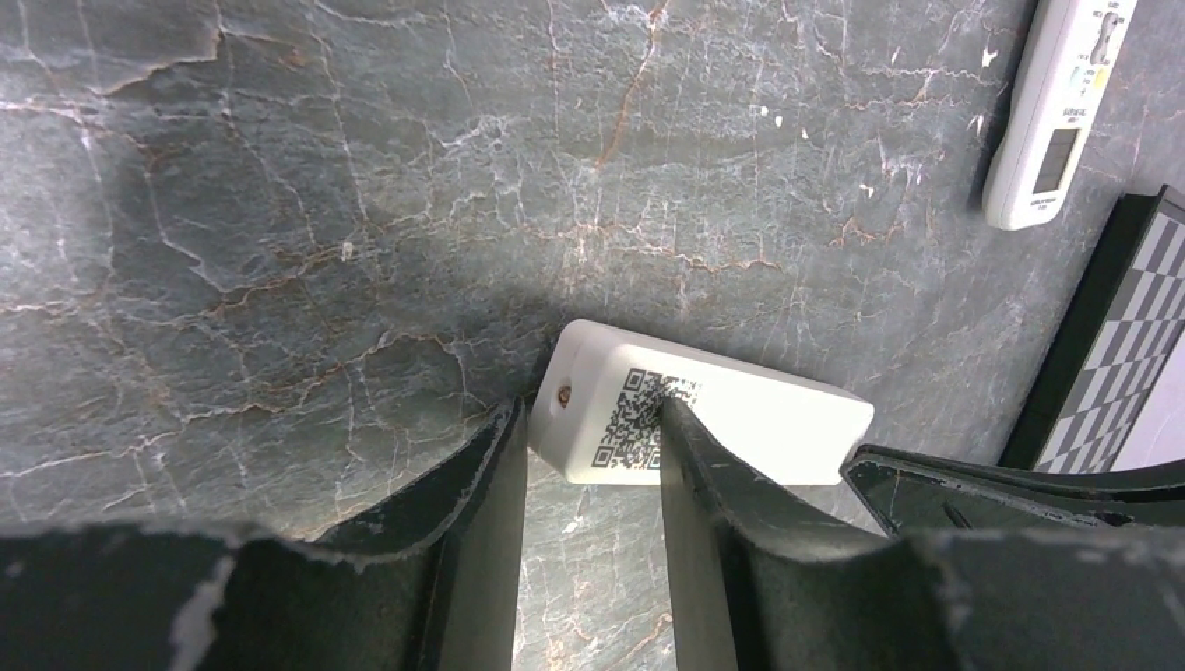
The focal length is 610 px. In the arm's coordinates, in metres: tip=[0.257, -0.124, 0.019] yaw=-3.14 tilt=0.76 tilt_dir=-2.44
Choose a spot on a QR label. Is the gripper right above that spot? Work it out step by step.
QR label: at (628, 450)
Spot straight below the gripper: (594, 412)
Error right in the image ≈ 0.004 m
Error up in the image ≈ -0.007 m
Image right, in the arm's axes = (cos(yaw), sin(yaw)) = (cos(-3.14), sin(-3.14)) = (-1.000, -0.002)
Image up, in the arm's axes = (-sin(yaw), cos(yaw)) = (0.002, -1.000)
Move = error right × image right + error up × image up = 0.004 × (-1.000, -0.002) + (-0.007) × (0.002, -1.000) = (-0.004, 0.007) m
Goal = tip + move = (0.257, -0.124) + (-0.004, 0.007) = (0.253, -0.117) m
Length of the move = √((-0.004)² + 0.007²) = 0.008 m
Lined up (within 0.02 m)? 0.008 < 0.02, so yes
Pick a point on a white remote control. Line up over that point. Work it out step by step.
White remote control: at (1079, 27)
Spot straight below the gripper: (594, 412)
Error right in the image ≈ 0.209 m
Error up in the image ≈ 0.092 m
Image right, in the arm's axes = (cos(yaw), sin(yaw)) = (cos(-3.14), sin(-3.14)) = (-1.000, -0.002)
Image up, in the arm's axes = (-sin(yaw), cos(yaw)) = (0.002, -1.000)
Move = error right × image right + error up × image up = 0.209 × (-1.000, -0.002) + 0.092 × (0.002, -1.000) = (-0.209, -0.092) m
Goal = tip + move = (0.257, -0.124) + (-0.209, -0.092) = (0.048, -0.216) m
Length of the move = √((-0.209)² + (-0.092)²) = 0.228 m
Lined up before the move (within 0.02 m)? 0.228 ≥ 0.02, so no
